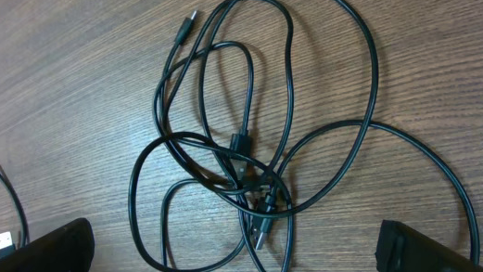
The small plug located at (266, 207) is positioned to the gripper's right.
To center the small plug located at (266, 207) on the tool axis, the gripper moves 0.6 in right and 1.9 in down.
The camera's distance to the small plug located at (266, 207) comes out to 7.1 in.
